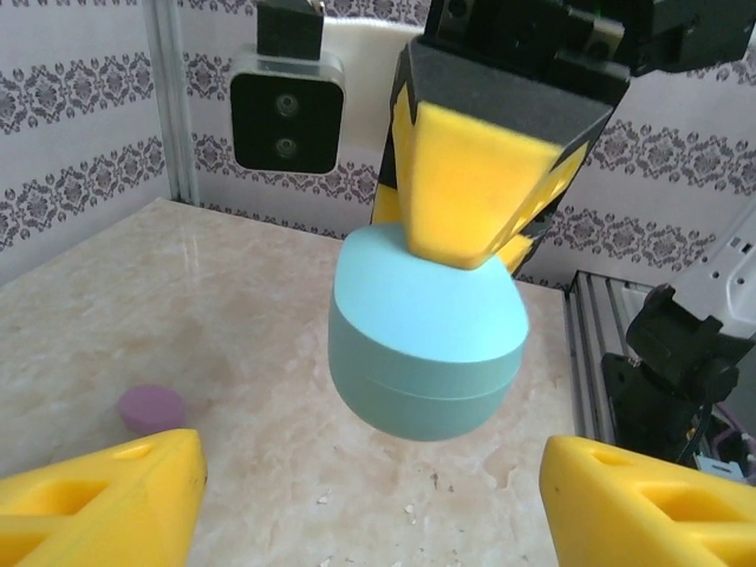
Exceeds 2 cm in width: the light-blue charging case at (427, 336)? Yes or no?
yes
